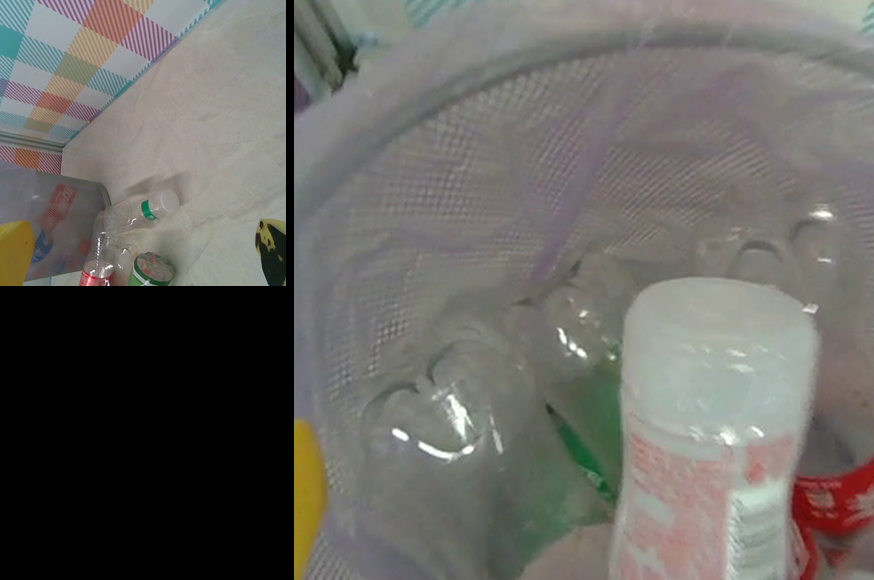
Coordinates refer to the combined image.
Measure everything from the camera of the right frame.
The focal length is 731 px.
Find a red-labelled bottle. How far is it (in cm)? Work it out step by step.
Pixel: (711, 421)
Opposite edges: (621, 448), (797, 459)
Size in the image = √((797 - 621)² + (459 - 448)²) = 176 px
Actual size ≈ 5.0 cm
Distance = focal length · actual size / size in the image = 731 · 5.0 / 176 = 20.8 cm
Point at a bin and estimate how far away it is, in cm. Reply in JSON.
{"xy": [683, 52], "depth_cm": 22.5}
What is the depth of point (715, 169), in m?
0.25
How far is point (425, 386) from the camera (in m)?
0.23
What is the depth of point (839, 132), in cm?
22.9
